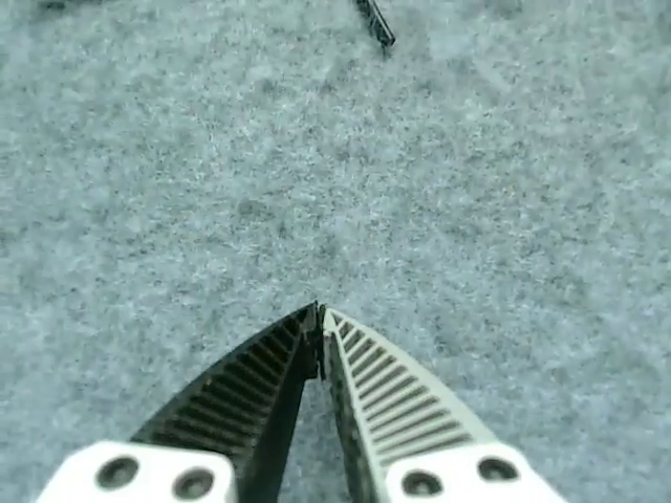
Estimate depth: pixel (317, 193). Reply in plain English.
I'd say 13.4cm.
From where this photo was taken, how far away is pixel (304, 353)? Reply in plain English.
Roughly 11.7cm from the viewpoint.
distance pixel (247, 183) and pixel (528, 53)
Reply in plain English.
~8.8cm
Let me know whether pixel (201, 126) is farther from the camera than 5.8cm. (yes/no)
Yes.
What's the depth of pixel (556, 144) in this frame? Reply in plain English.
13.3cm, roughly.
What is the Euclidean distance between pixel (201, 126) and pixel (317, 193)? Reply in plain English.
Roughly 3.9cm in a straight line.
